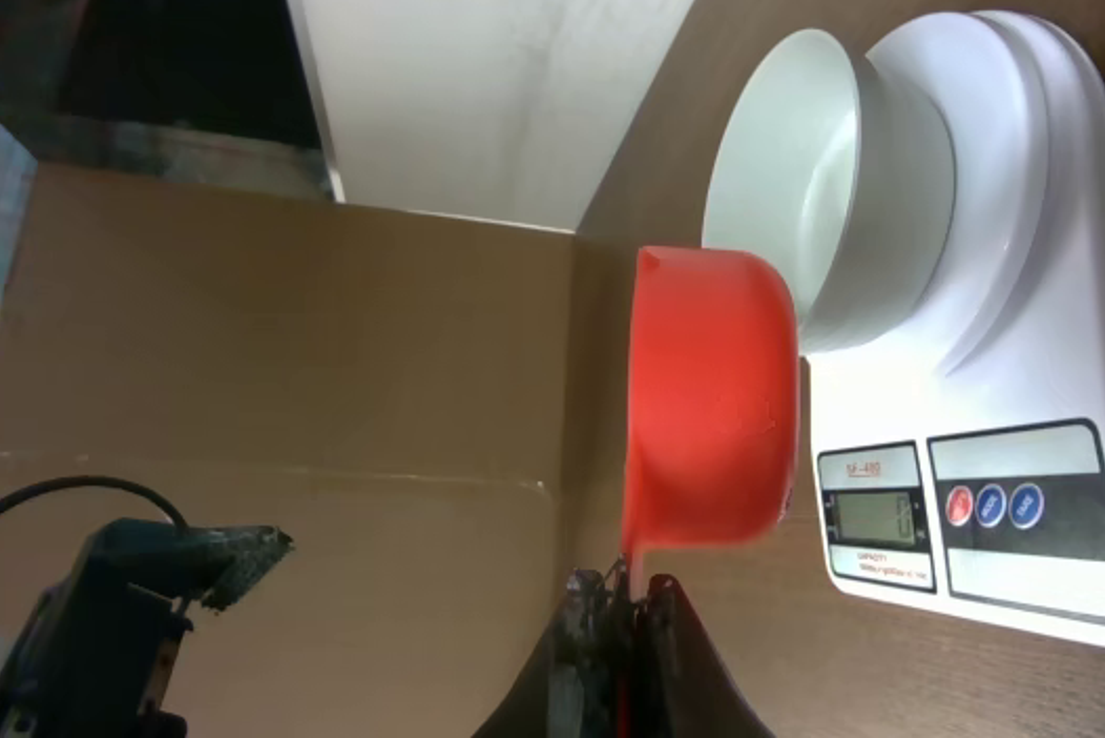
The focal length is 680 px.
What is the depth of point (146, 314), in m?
0.928
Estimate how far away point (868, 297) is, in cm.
21.9
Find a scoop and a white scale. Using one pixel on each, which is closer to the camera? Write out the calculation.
Scoop: at (711, 455), depth ≈ 10.4 cm
White scale: at (994, 526), depth ≈ 22.0 cm
Compare the depths: 10.4 < 22.0
Closer to the camera: scoop
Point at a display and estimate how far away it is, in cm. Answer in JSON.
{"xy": [874, 516], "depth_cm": 27.8}
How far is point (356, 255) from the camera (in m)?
1.020
